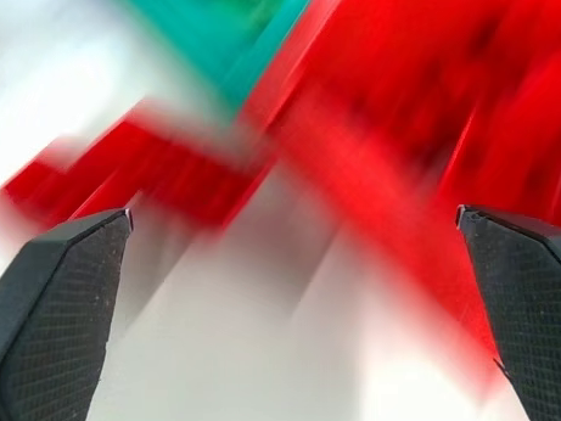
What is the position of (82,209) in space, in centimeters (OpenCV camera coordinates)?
(-6.7, 0.0, 16.1)

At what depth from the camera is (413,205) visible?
5.90 inches

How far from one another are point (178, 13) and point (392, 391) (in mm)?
172

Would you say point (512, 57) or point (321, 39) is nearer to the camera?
point (321, 39)

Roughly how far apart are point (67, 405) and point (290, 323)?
0.105 m

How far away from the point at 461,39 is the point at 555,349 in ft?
0.595

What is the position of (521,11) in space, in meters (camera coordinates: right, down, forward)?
(0.115, -0.095, 0.224)

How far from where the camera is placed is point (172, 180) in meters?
0.175

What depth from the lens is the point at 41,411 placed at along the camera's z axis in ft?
0.210

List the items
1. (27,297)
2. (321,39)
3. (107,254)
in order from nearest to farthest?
(27,297) → (107,254) → (321,39)

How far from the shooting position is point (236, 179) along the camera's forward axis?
0.576 ft

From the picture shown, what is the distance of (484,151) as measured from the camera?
168 mm

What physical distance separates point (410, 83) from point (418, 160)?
4.3 centimetres

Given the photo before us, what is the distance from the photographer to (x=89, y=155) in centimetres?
17.7

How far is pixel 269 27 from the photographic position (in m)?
0.174

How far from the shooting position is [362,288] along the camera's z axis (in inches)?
7.06

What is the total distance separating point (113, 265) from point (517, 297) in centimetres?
7.3

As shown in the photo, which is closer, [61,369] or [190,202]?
[61,369]

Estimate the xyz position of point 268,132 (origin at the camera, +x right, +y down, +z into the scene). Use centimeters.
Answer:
(-0.5, -2.9, 17.7)

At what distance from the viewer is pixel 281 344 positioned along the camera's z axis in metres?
0.165

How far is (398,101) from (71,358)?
156mm

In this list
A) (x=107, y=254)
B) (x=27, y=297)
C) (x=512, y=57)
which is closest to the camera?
(x=27, y=297)
